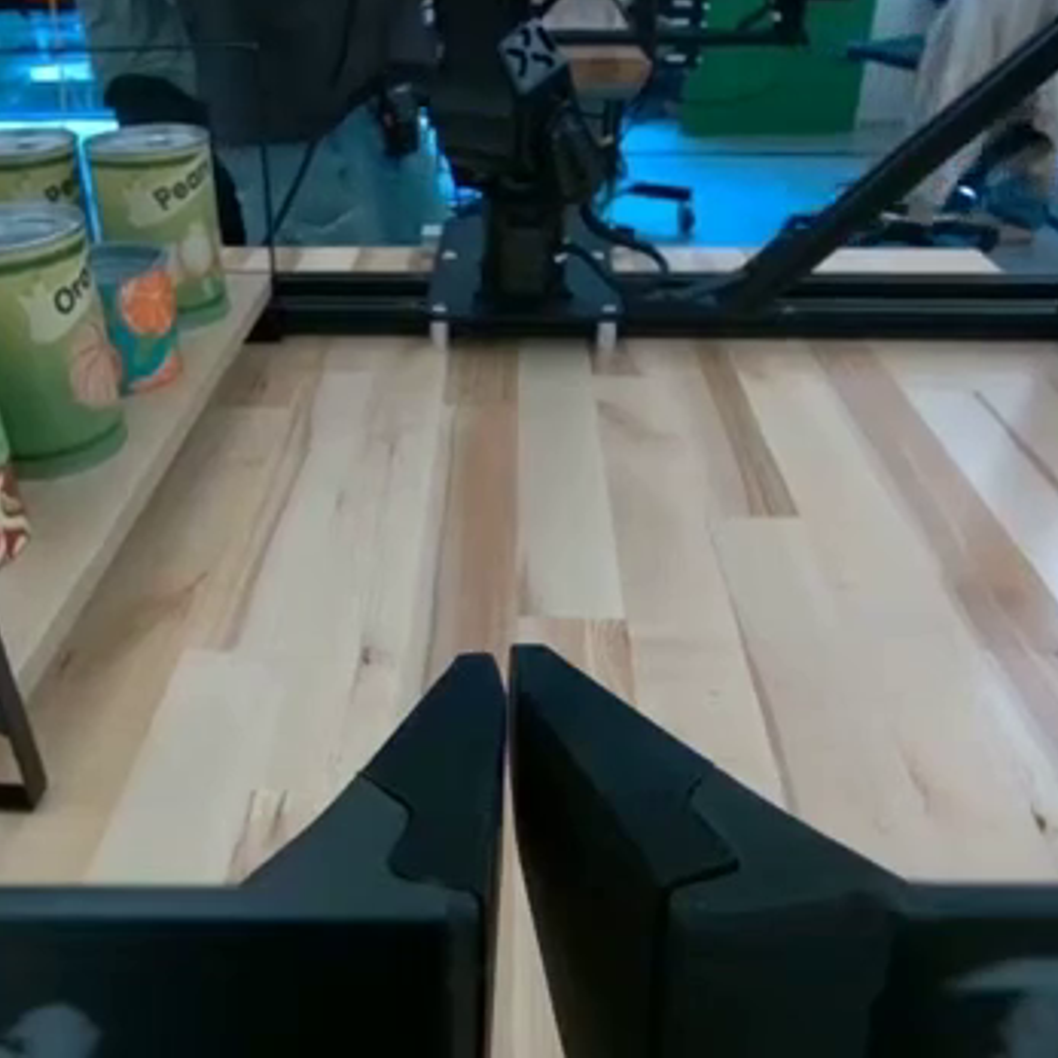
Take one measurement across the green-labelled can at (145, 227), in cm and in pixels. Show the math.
True size ≈ 6.2 cm
Endpoints: (104, 232), (216, 220)
Size in the image = √((216 - 104)² + (232 - 220)²) = 113 px
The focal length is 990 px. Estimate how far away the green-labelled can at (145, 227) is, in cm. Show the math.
Depth = focal length · true size / size in the image = 990 · 6.2 / 113 = 54.3 cm
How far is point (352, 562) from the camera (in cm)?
44.1
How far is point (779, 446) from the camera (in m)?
0.52
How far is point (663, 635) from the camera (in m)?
0.40
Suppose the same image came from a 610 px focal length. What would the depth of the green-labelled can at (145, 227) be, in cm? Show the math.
Depth = focal length · true size / size in the image = 610 · 6.2 / 113 = 33.5 cm
